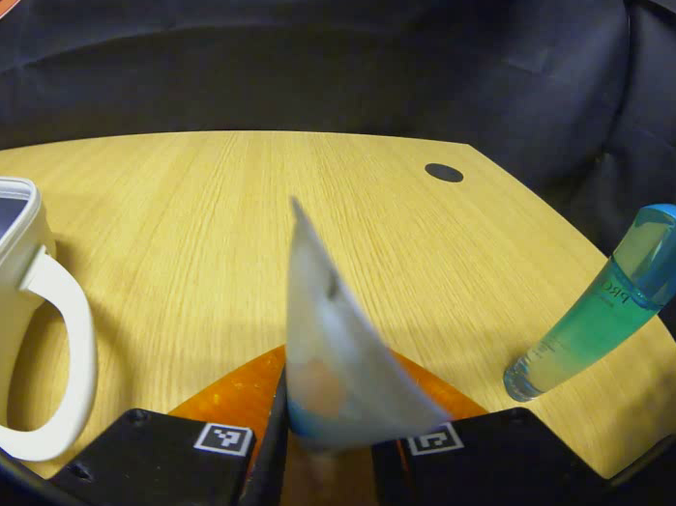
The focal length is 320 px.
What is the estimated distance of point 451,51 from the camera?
0.334 meters

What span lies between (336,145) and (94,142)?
36.4cm

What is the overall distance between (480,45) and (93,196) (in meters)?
0.563

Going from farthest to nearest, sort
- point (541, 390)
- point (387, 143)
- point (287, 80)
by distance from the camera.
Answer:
point (387, 143)
point (287, 80)
point (541, 390)

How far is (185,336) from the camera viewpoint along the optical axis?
6.07 inches

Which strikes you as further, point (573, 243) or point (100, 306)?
point (573, 243)

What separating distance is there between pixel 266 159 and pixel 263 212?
0.372 ft

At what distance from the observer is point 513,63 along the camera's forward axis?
34.8 centimetres

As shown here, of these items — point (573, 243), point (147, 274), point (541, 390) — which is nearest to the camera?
point (541, 390)

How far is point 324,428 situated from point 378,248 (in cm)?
16.6

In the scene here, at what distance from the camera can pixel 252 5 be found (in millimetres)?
246

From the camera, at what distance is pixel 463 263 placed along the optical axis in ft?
0.760

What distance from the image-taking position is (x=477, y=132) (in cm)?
44.5

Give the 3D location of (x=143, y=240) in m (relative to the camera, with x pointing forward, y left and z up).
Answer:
(0.205, 0.151, 0.006)

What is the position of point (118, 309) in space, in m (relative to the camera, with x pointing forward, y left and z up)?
(0.156, 0.139, -0.046)

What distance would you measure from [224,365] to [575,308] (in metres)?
0.179

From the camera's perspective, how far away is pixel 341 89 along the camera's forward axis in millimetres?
365

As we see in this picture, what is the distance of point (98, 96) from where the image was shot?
0.910 feet

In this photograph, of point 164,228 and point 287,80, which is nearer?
point 164,228

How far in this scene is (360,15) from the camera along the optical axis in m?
0.282

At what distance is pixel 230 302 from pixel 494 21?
543 mm

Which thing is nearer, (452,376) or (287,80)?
(452,376)

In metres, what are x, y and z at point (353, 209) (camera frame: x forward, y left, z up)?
(0.271, -0.014, 0.044)
